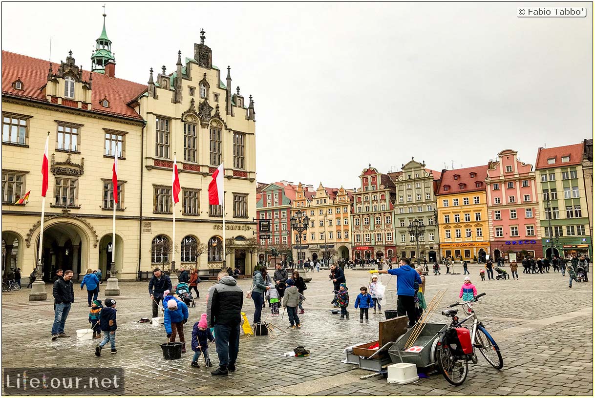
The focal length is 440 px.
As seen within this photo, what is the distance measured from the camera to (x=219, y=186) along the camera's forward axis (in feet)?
97.8

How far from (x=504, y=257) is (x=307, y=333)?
213 feet

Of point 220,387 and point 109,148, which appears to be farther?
point 109,148

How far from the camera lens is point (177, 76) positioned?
1628 inches

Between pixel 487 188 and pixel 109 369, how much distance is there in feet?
237

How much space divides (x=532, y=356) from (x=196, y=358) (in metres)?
6.47

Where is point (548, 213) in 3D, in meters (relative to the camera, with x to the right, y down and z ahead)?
(36.25, 2.05, 64.06)

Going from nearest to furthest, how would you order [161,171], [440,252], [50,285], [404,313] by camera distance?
[404,313]
[50,285]
[161,171]
[440,252]

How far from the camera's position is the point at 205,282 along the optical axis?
3750 centimetres

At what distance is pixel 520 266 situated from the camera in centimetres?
5850

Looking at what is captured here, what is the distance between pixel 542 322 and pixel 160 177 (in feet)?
111

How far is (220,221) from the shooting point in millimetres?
43219

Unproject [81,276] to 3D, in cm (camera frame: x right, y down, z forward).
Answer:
(-1739, 622, 3575)

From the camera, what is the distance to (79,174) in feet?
115

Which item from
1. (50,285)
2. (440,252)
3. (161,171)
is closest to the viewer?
(50,285)

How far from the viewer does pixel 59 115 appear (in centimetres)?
3431

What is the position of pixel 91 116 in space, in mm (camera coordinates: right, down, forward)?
(-16838, -6751, 36250)

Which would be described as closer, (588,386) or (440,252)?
(588,386)

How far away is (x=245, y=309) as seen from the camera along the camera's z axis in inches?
709

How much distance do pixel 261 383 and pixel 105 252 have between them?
3643 cm

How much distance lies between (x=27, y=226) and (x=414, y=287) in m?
30.7

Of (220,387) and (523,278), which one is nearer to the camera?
(220,387)

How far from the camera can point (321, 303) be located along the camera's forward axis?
20031 mm
